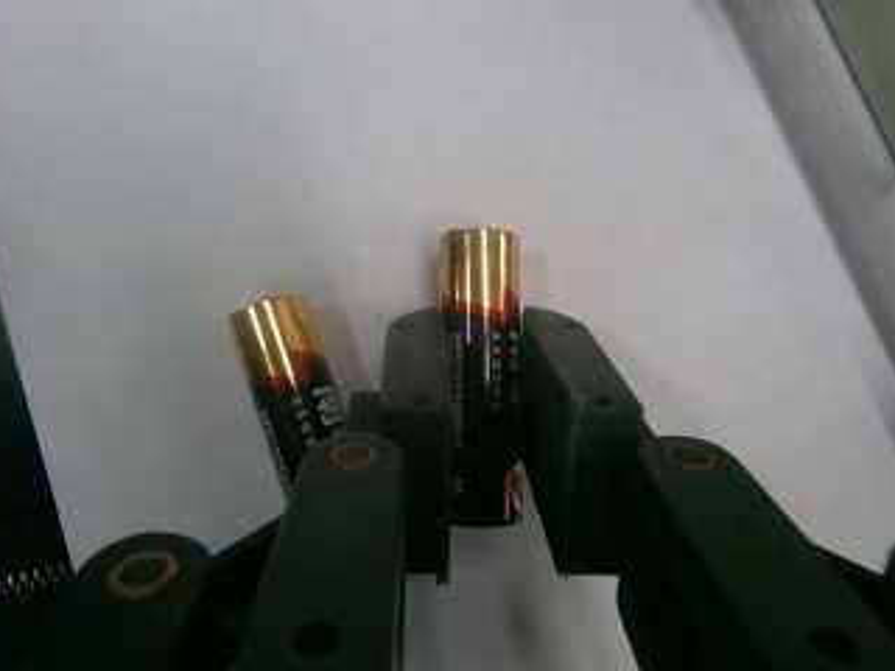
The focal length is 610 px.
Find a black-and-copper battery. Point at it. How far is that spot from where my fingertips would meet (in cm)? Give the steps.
Where the fingertips would meet: pixel (472, 370), depth ≈ 11.2 cm
Black-and-copper battery: pixel (479, 250), depth ≈ 9.1 cm
Ahead = object depth − fingertip depth = 9.1 − 11.2 = -2.1 cm
Right of the fingertips ≈ -0.1 cm
Down from the fingertips ≈ -1.9 cm
Total distance = √(ahead² + right² + down²) = √((-2.1)² + (-0.1)² + (-1.9)²) = 2.8 cm
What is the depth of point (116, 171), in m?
0.12
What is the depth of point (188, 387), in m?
0.12
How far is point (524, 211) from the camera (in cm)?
11.6
